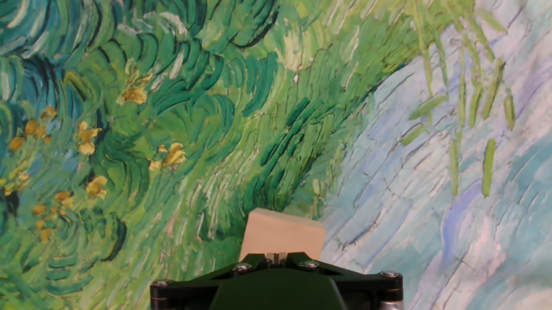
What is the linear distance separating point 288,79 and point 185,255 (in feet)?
0.622

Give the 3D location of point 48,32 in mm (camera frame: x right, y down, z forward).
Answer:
(-223, -124, 376)

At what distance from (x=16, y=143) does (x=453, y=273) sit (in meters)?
0.423

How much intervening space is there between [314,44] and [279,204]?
153 millimetres

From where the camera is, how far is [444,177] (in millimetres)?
353

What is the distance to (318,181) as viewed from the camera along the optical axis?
35.8cm

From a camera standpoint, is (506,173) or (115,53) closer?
(506,173)

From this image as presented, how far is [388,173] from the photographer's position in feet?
1.166

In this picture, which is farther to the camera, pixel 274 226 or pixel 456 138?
pixel 456 138

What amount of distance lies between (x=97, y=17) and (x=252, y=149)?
0.642 feet

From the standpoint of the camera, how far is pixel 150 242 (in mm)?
363

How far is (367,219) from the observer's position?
13.95 inches

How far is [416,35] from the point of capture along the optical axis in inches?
14.22

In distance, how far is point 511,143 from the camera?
351 mm

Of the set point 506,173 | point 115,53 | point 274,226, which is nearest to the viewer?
point 274,226

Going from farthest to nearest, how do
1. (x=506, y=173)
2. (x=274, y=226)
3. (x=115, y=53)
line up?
(x=115, y=53) > (x=506, y=173) > (x=274, y=226)

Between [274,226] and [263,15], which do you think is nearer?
[274,226]

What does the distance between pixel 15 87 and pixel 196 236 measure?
0.742ft

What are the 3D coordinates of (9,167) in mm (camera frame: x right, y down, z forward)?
(-257, 7, 371)

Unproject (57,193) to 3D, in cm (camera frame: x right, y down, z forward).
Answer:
(-21.0, 3.1, 36.9)

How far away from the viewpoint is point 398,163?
356mm

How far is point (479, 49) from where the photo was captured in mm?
357

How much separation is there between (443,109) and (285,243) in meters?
0.191
